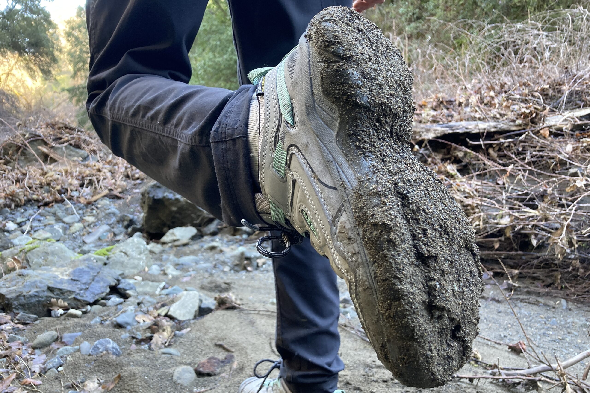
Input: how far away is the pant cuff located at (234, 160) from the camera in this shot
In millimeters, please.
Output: 486
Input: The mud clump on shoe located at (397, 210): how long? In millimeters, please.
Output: 321
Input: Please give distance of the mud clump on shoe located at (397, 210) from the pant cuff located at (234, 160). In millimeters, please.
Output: 162
